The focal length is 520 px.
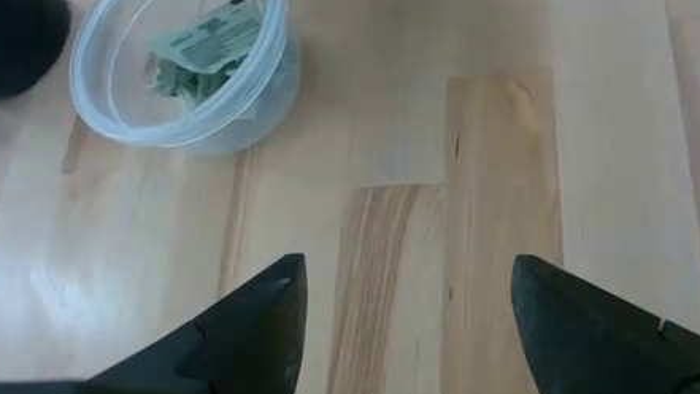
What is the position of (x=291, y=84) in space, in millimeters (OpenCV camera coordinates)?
(-27, -51, 237)

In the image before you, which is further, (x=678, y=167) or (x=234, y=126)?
(x=234, y=126)

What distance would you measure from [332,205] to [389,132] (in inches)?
1.58

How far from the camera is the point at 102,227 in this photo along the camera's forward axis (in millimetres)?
266

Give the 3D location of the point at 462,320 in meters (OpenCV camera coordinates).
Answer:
(0.041, 0.045, 0.187)

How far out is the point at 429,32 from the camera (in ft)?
0.761

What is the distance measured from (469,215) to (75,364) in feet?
0.639

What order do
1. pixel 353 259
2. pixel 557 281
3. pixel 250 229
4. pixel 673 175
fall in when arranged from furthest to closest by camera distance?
pixel 250 229, pixel 353 259, pixel 673 175, pixel 557 281

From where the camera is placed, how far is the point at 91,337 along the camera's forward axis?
9.70 inches

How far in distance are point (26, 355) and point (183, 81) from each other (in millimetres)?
158

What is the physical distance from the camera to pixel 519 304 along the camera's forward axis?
0.102 metres

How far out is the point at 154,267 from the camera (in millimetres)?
246

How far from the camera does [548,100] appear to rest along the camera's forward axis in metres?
0.201

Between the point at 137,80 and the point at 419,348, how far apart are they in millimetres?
178

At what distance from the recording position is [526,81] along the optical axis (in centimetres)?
20.7

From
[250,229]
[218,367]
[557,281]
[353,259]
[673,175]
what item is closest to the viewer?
[218,367]

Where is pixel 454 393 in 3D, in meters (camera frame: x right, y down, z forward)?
(0.037, 0.069, 0.180)

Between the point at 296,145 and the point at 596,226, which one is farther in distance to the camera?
the point at 296,145

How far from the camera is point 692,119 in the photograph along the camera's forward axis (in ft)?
0.587

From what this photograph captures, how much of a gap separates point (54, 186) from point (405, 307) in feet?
0.700

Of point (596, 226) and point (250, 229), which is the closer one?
point (596, 226)

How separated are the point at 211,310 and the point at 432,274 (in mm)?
128

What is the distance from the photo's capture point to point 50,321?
0.849ft
